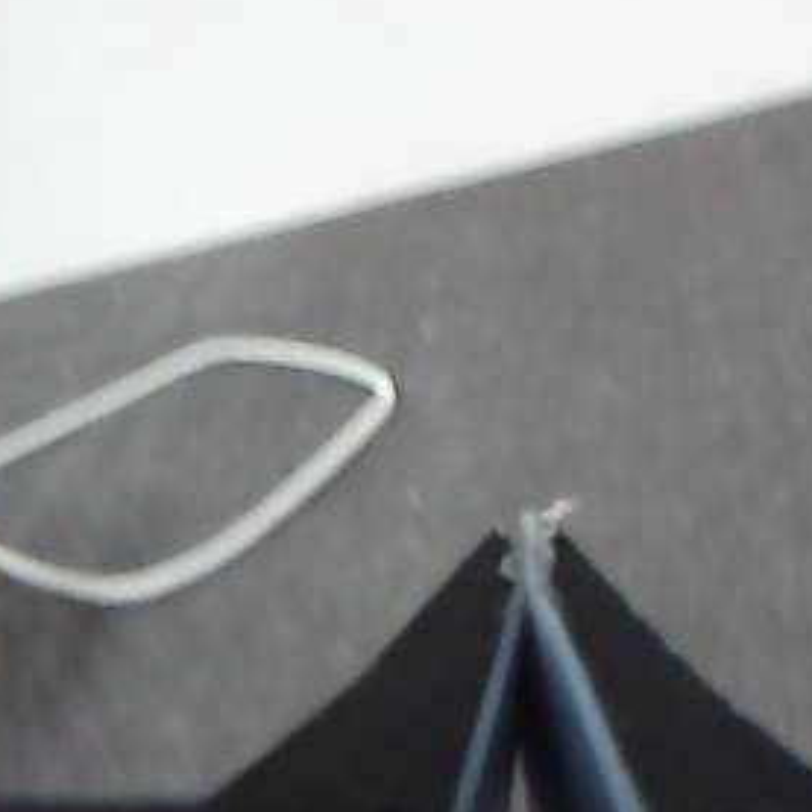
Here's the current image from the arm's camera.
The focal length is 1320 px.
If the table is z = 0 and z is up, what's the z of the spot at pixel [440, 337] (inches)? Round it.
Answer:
0 inches
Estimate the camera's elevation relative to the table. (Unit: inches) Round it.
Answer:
11 inches
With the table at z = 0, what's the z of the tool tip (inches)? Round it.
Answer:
7 inches
